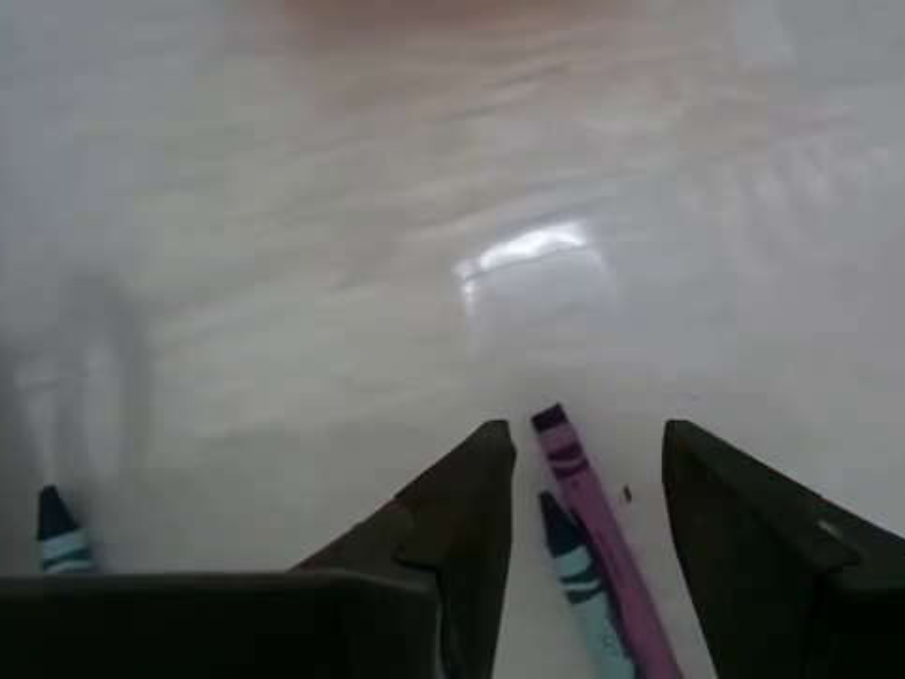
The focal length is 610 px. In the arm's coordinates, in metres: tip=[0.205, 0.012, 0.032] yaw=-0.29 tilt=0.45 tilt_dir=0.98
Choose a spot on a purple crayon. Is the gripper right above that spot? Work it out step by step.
Purple crayon: at (574, 472)
Spot straight below the gripper: (562, 443)
Error right in the image: about 0.003 m
Error up in the image: about -0.006 m
Image right, in the arm's axes = (cos(yaw), sin(yaw)) = (cos(-0.29), sin(-0.29)) = (0.958, -0.286)
Image up, in the arm's axes = (-sin(yaw), cos(yaw)) = (0.286, 0.958)
Move = error right * image right + error up * image up = 0.003 * (0.958, -0.286) + (-0.006) * (0.286, 0.958) = (0.001, -0.007) m
Goal = tip + move = (0.205, 0.012) + (0.001, -0.007) = (0.206, 0.005) m
Distance to move = sqrt(0.001^2 + (-0.007)^2) = 0.007 m
Lined up (within 0.02 m)? 0.007 < 0.02, so yes
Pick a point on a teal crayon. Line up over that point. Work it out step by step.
Teal crayon: at (583, 583)
Spot straight below the gripper: (562, 443)
Error right in the image: about 0.005 m
Error up in the image: about -0.030 m
Image right, in the arm's axes = (cos(yaw), sin(yaw)) = (cos(-0.29), sin(-0.29)) = (0.958, -0.286)
Image up, in the arm's axes = (-sin(yaw), cos(yaw)) = (0.286, 0.958)
Move = error right * image right + error up * image up = 0.005 * (0.958, -0.286) + (-0.030) * (0.286, 0.958) = (-0.004, -0.030) m
Goal = tip + move = (0.205, 0.012) + (-0.004, -0.030) = (0.201, -0.018) m
Distance to move = sqrt((-0.004)^2 + (-0.030)^2) = 0.030 m
Already lined up (within 0.02 m)? 0.030 >= 0.02, so no
